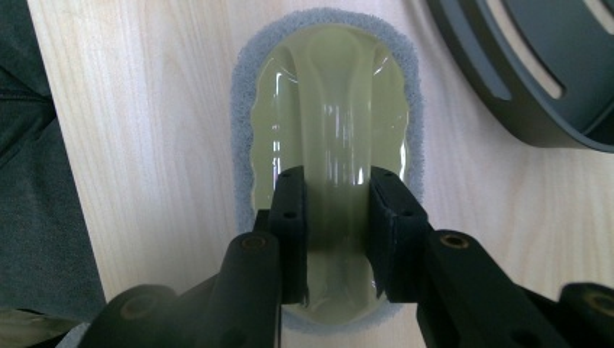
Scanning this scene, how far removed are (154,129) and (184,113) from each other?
20 mm

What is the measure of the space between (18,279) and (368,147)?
363 millimetres

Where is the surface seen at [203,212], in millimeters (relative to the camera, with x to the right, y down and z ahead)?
(-61, 23, 186)

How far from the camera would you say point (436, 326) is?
0.068m

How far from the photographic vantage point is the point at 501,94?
0.150 m

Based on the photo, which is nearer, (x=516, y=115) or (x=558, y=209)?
(x=516, y=115)

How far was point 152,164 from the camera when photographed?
182mm

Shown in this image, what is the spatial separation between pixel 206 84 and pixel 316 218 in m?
0.117

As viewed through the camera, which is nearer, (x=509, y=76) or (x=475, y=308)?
(x=475, y=308)

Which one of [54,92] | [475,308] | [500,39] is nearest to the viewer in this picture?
[475,308]

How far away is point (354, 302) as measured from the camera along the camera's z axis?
0.310 ft

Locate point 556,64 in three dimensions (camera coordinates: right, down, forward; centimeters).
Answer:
(13.3, -5.8, 16.6)

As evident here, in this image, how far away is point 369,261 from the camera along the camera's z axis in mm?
93

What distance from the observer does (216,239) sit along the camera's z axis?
18.9 centimetres

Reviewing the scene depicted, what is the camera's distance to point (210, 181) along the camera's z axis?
18.3 cm

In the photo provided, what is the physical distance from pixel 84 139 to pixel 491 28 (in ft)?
0.705

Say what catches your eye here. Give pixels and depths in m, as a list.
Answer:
- scrubber [333,87]: 0.091 m

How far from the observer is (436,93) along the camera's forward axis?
170mm
